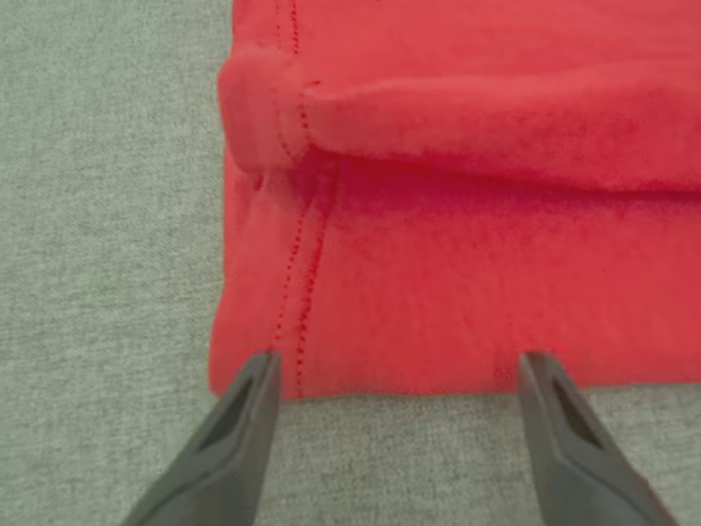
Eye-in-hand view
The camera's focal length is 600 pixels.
Q: What is the depth value of the spot at pixel (299, 223) (millimeters)?
A: 131 mm.
Q: What is the depth value of the spot at pixel (499, 363) (millimeters)?
A: 115 mm.
Q: What is the depth value of the spot at pixel (181, 364) (millimeters)?
A: 128 mm.
Q: What is the depth value of the spot at pixel (470, 340) (millimeters)?
A: 118 mm.
Q: What is the depth value of the spot at pixel (598, 115) (millimeters)?
A: 113 mm.
Q: What is the depth value of the spot at pixel (537, 185) (millimeters)?
A: 129 mm.
